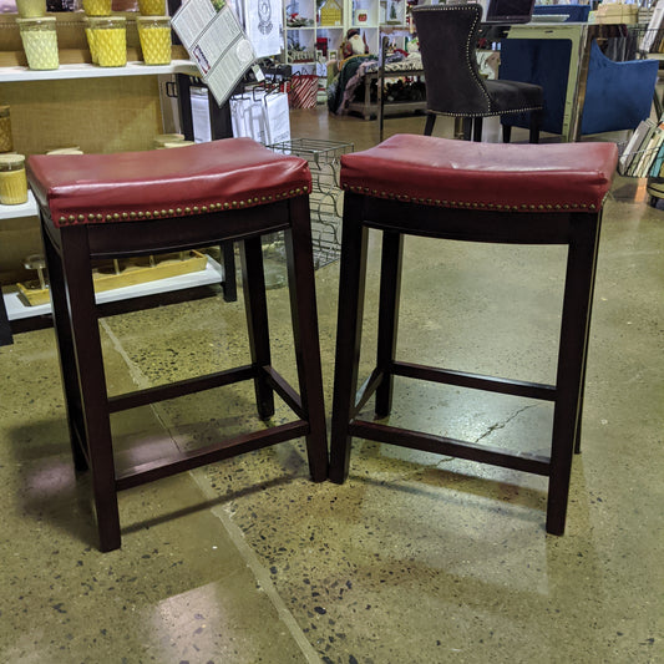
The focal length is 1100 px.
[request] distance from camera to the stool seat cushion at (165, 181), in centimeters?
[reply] 165.3 cm.
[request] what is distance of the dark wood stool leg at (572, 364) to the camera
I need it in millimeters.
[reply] 1758 mm.
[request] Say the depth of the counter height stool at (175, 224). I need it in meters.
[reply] 1.682 m.
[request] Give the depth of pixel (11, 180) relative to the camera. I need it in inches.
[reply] 98.1 in.
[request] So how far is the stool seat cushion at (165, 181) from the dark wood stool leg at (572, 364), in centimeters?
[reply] 70.4 cm.
